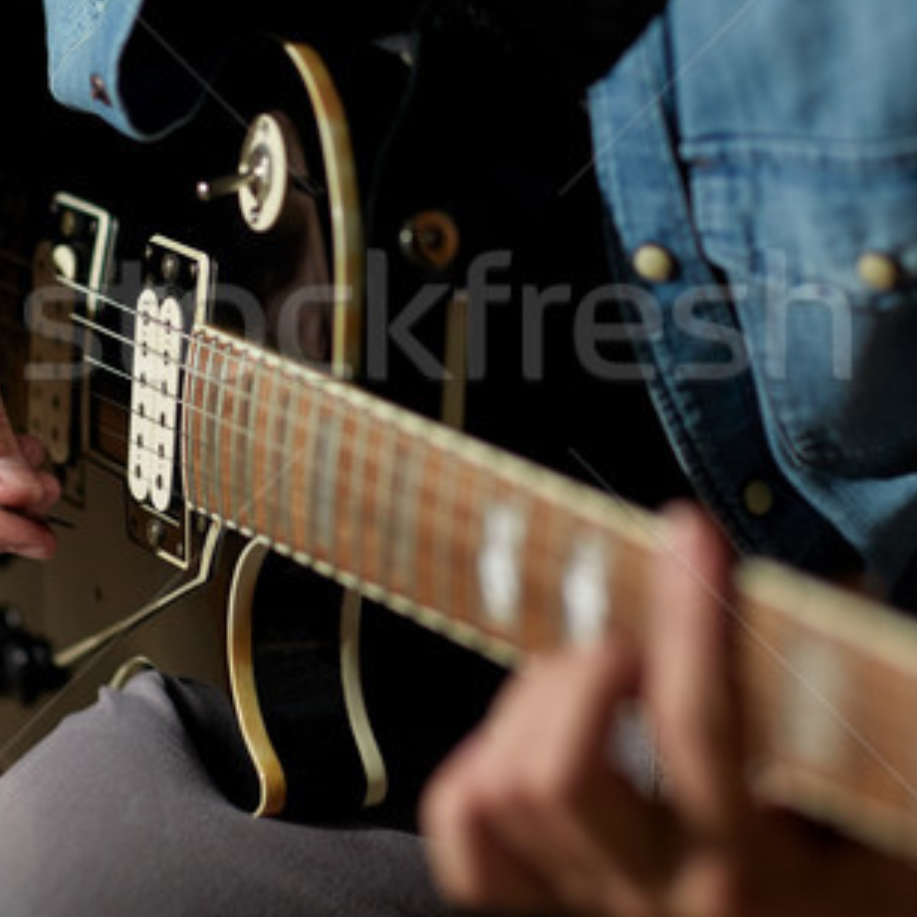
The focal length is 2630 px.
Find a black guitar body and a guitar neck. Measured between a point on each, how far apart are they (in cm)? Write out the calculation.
Black guitar body: at (389, 321), depth ≈ 77.8 cm
Guitar neck: at (589, 580), depth ≈ 68.8 cm
Offset across the image ≈ 8.7 cm
Depth offset = 77.8 − 68.8 = 9.0 cm
Total distance = √(offset across the image² + depth offset²) = √(8.7² + 9.0²) = 12.5 cm
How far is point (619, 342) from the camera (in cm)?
81.3
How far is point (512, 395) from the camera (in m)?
0.790
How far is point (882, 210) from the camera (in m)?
0.754
